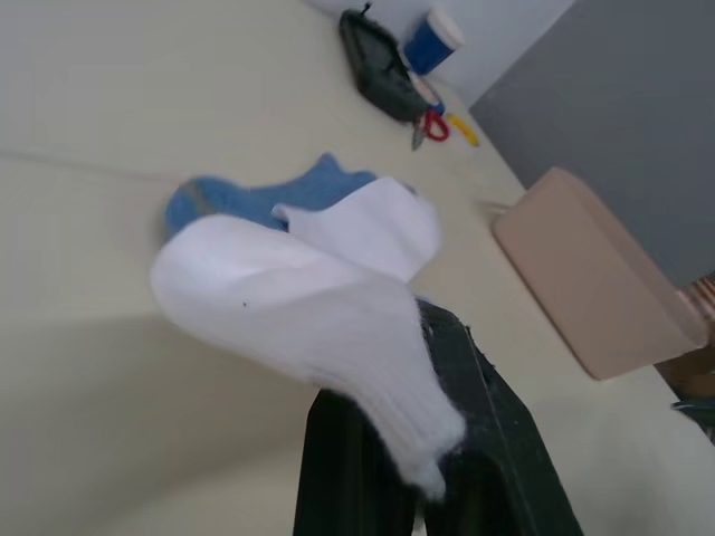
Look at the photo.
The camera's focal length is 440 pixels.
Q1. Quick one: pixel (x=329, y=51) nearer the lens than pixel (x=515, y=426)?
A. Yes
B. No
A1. B. No

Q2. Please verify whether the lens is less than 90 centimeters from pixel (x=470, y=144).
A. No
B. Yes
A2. B. Yes

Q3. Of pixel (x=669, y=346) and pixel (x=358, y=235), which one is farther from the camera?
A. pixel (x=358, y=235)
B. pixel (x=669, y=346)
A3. B. pixel (x=669, y=346)

